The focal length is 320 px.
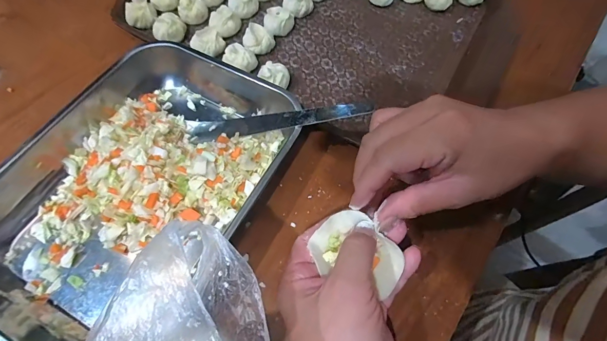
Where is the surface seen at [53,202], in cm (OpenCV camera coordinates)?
(-21.2, 2.7, 27.0)

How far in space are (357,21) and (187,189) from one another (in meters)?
0.275

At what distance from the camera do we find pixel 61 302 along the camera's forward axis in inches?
9.28

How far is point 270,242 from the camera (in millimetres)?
261

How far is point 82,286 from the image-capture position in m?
0.241

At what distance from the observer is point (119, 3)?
1.159 feet

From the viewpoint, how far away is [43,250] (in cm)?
25.3

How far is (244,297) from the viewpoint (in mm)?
144

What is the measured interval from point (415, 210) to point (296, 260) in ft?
0.276

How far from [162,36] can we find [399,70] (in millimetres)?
257

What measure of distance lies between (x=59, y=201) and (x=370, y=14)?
14.79 inches

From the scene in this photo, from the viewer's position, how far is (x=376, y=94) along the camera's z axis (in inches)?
12.90

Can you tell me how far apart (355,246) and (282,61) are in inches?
9.19

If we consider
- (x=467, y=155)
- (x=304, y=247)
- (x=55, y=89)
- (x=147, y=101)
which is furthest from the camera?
(x=55, y=89)

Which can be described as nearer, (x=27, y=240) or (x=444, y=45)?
(x=27, y=240)

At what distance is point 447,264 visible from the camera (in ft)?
0.833

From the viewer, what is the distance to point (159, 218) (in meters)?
0.253

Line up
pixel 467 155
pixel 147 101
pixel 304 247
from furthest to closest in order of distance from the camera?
pixel 147 101 → pixel 304 247 → pixel 467 155

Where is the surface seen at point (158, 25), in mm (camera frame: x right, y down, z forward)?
(-155, -155, 341)

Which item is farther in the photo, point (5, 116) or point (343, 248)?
point (5, 116)

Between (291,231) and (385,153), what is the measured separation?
0.354 feet

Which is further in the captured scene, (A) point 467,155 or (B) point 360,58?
(B) point 360,58

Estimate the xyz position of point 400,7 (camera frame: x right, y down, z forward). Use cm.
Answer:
(11.9, -20.1, 39.3)
